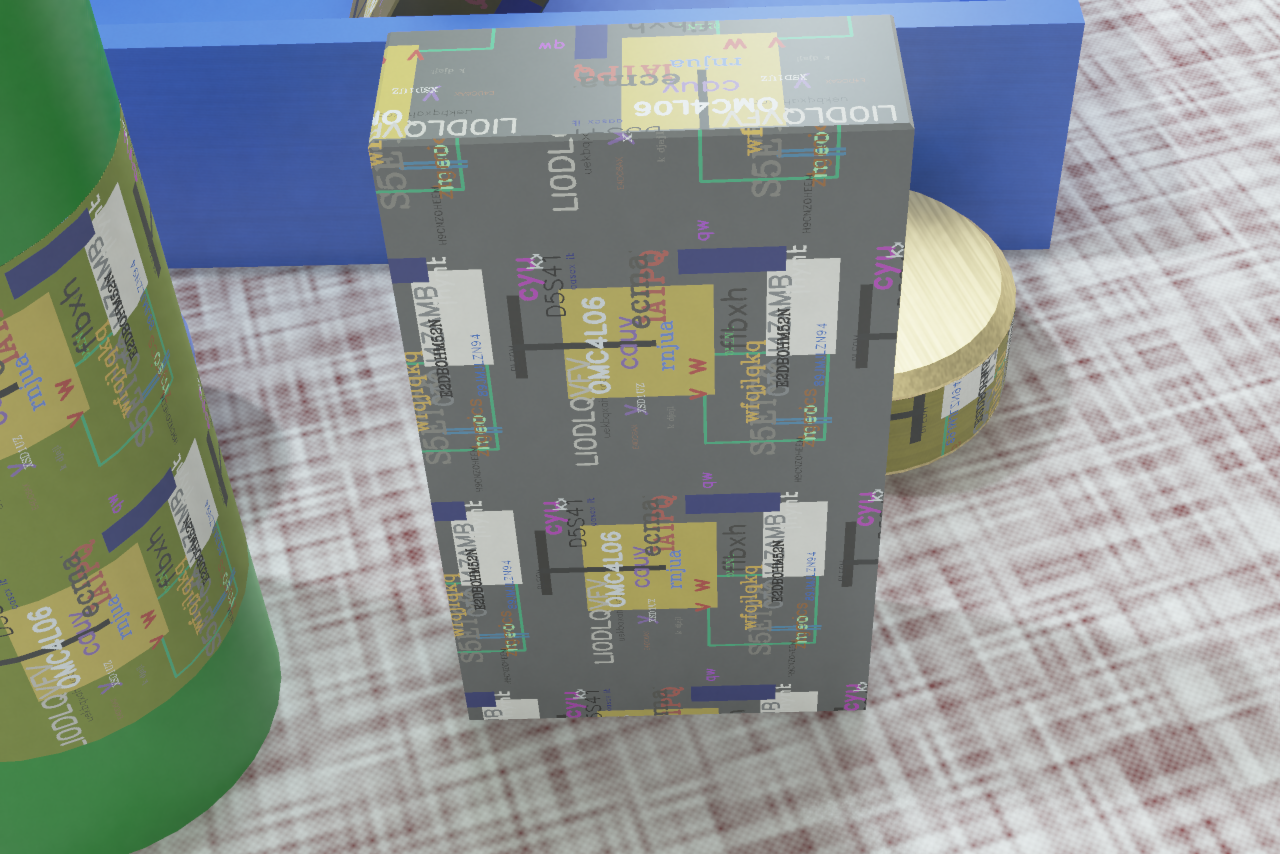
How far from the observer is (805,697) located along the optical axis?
0.403 m

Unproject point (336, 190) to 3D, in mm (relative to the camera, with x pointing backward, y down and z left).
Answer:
(-506, -66, 85)

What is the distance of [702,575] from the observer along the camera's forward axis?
37.4 centimetres

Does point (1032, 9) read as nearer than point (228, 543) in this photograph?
No

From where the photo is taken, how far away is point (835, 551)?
1.209 ft

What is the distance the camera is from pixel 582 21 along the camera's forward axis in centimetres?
47.5

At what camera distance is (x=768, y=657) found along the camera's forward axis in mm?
393

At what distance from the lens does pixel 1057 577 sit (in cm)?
43.3

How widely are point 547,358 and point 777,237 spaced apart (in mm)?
49

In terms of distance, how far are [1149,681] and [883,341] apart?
13.2 cm

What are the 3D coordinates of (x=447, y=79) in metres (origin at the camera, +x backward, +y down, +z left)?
(-0.308, -0.059, 0.033)

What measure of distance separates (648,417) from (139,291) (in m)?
0.095

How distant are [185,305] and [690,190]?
25.3cm

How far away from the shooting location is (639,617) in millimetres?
383

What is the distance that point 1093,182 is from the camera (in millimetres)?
539

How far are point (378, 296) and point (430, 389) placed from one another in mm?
185

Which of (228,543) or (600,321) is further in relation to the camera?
(228,543)

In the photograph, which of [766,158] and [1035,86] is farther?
[1035,86]

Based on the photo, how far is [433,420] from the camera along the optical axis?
34.1cm

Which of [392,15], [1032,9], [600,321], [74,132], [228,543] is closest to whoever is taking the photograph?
[74,132]

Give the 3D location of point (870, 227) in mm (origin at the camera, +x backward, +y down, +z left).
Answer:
(-309, -34, -39)

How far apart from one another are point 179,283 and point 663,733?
0.695ft

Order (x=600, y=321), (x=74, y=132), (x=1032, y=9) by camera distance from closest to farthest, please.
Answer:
1. (x=74, y=132)
2. (x=600, y=321)
3. (x=1032, y=9)
